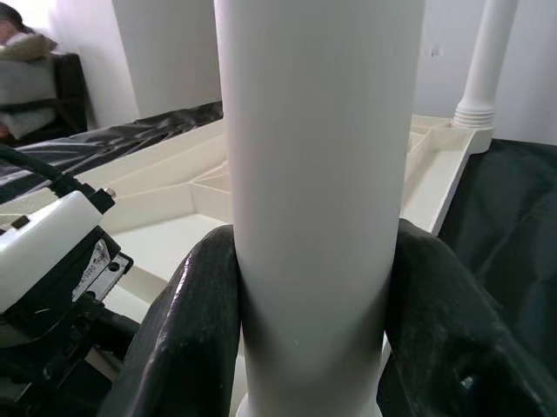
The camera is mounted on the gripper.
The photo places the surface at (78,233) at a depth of 123 mm.
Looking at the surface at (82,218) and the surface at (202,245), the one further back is the surface at (82,218).
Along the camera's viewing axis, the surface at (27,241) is 106 mm out.
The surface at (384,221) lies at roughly 65 mm from the camera.
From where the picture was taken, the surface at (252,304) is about 74 mm away.
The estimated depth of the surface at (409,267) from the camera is 69 mm.
